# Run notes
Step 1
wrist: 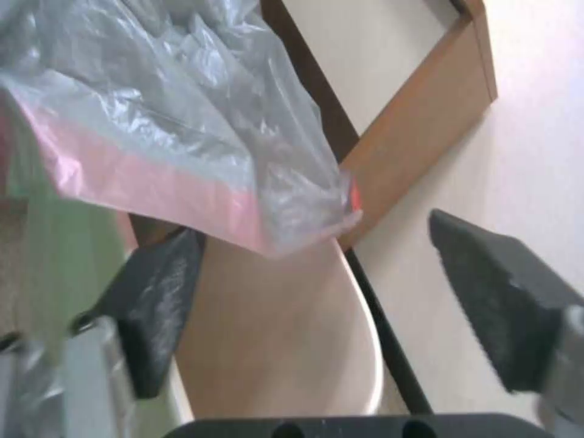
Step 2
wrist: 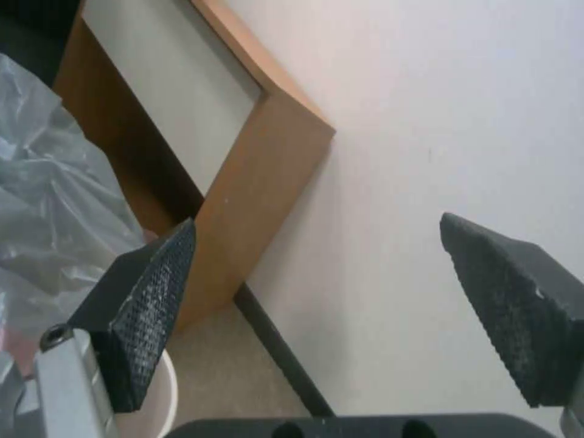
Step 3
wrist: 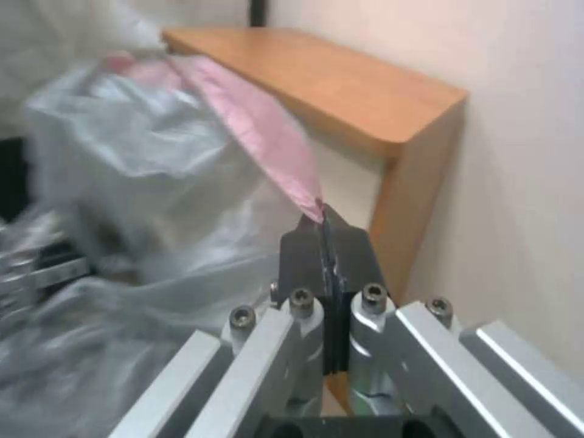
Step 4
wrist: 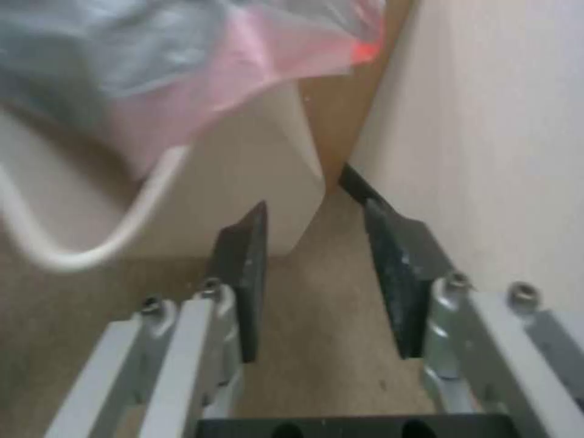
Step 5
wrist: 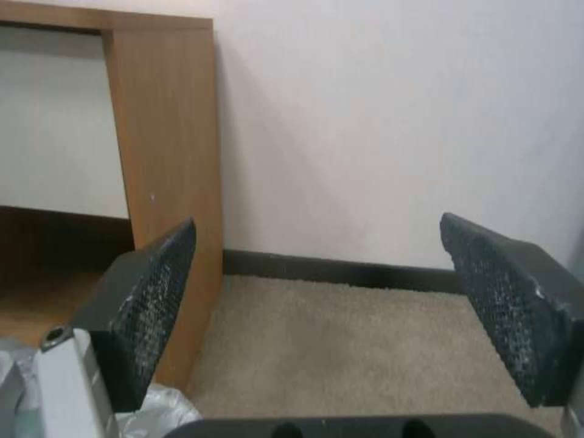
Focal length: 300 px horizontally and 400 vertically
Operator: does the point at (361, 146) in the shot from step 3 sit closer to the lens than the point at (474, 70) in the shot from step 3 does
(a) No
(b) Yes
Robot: b
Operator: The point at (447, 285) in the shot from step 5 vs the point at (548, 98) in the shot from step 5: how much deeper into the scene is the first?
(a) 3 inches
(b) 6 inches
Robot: b
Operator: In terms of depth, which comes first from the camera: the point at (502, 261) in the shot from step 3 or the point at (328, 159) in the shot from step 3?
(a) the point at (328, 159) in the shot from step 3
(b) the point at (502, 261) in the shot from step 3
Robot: a
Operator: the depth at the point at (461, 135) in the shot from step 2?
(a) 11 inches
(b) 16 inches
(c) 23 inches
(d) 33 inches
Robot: c
